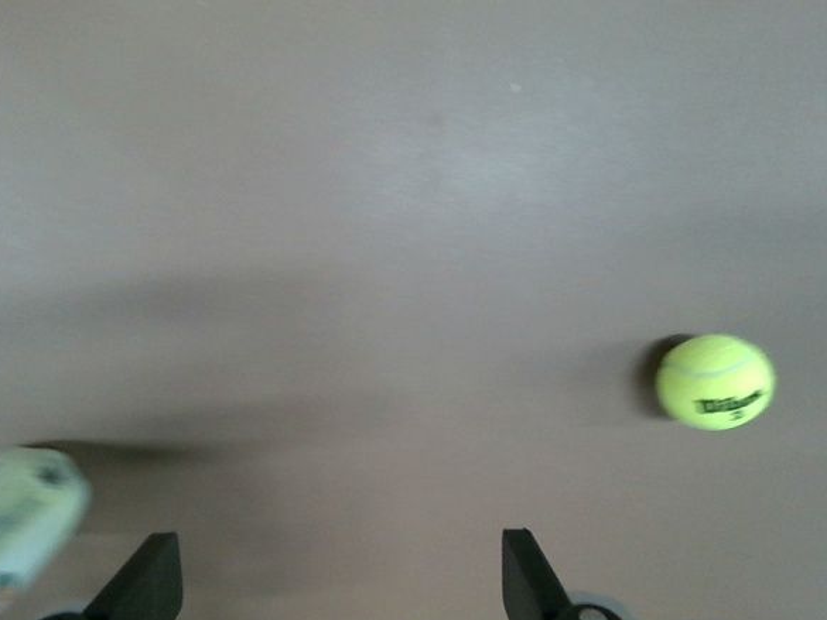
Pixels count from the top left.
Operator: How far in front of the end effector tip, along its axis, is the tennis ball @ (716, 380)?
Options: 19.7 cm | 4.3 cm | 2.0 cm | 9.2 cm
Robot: 19.7 cm
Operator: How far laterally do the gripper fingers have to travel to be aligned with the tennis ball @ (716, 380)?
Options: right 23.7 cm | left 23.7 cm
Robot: right 23.7 cm
